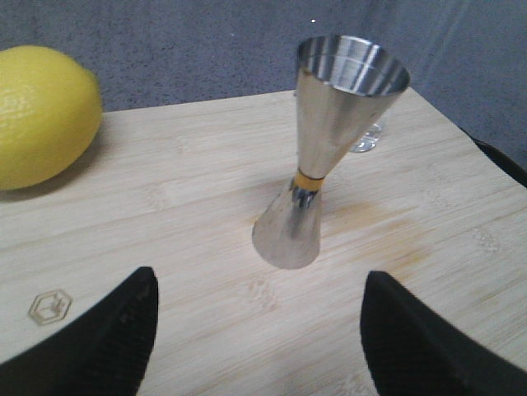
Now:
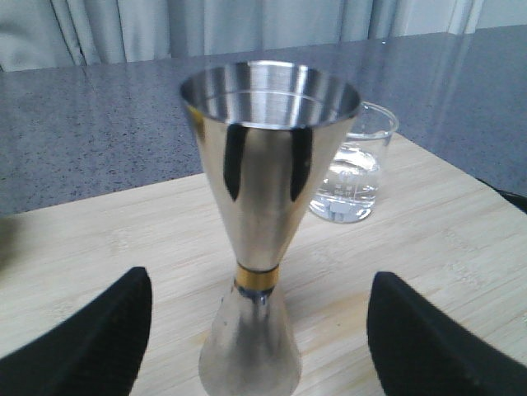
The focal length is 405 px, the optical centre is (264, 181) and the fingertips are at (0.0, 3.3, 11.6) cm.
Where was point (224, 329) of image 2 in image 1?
[279, 214]
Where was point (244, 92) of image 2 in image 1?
[332, 56]
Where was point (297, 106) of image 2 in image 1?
[364, 73]
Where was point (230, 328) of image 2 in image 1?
[285, 214]
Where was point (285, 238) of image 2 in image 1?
[336, 161]
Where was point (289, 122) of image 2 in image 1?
[355, 83]
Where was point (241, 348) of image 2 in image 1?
[290, 227]
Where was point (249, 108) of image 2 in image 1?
[332, 67]
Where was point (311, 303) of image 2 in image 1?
[328, 206]
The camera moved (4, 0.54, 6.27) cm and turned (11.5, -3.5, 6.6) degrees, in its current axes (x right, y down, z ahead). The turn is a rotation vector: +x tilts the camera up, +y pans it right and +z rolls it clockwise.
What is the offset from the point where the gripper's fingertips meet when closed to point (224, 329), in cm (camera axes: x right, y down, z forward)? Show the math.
Match in image 1: (279, 214)
Lens distortion: small
With the camera's turn undone = (279, 214) rotated by (-11.5, 3.5, -6.6) degrees = (314, 295)
Shift in x = 314 - 224 = 90 px
Pixels from centre = 314 - 264 = 50 px
Depth = (focal length * move right - pixels from centre * move ahead) / shift = (405 * 4 - 50 * 6.27) / 90 = (1620 - 313.5) / 90 = 1306.5 / 90 = 14.5 cm
Right of the camera = (x - centre x) * depth / focal length = (224 - 264) * 14.5 / 405 = -1.4 cm
Down from the camera = (y - centre y) * depth / focal length = (329 - 181) * 14.5 / 405 = 5.3 cm
Offset = (right, down, depth) - fingertips = (-1.4, 5.3, 14.5) - (0.0, 3.3, 11.6) = (-1.4, 2.0, 2.9) cm
Between the fingers? no
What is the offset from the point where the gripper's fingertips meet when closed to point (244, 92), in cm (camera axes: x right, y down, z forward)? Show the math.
Match in image 1: (332, 56)
Lens distortion: small
With the camera's turn undone = (332, 56) rotated by (-11.5, 3.5, -6.6) degrees = (344, 132)
Shift in x = 344 - 244 = 100 px
Pixels from centre = 344 - 264 = 80 px
Depth = (focal length * move right - pixels from centre * move ahead) / shift = (405 * 4 - 80 * 6.27) / 100 = (1620 - 501.6) / 100 = 1118.4 / 100 = 11.2 cm
Right of the camera = (x - centre x) * depth / focal length = (244 - 264) * 11.2 / 405 = -0.6 cm
Down from the camera = (y - centre y) * depth / focal length = (92 - 181) * 11.2 / 405 = -2.5 cm
Offset = (right, down, depth) - fingertips = (-0.6, -2.5, 11.2) - (0.0, 3.3, 11.6) = (-0.6, -5.8, -0.4) cm
Between the fingers? no
